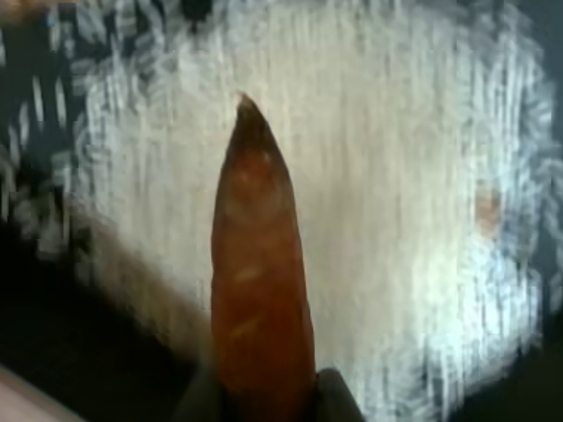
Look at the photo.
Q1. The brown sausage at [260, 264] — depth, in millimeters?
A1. Somewhere near 86 millimeters.

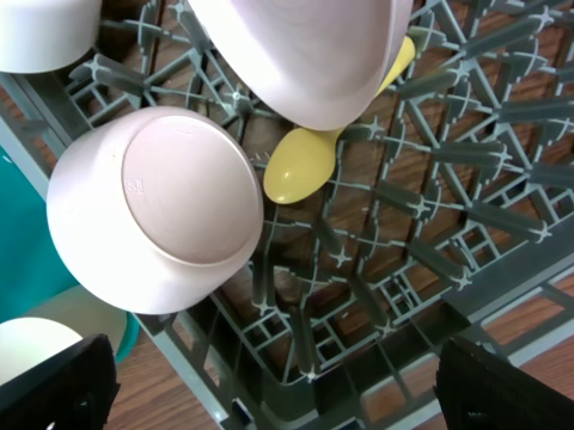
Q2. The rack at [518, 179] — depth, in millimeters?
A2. Somewhere near 305 millimeters.

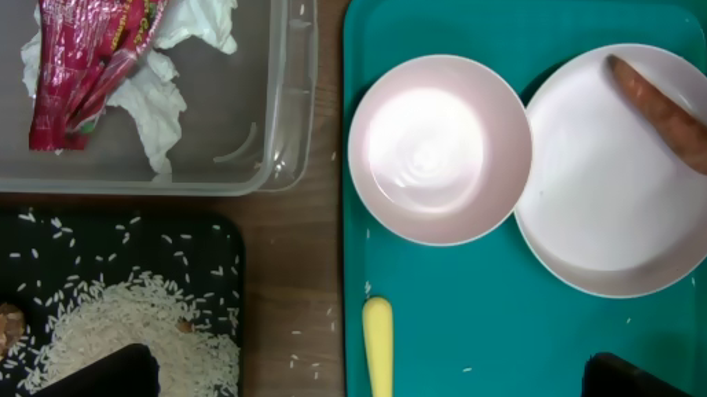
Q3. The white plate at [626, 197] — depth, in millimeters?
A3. Somewhere near 338 millimeters.

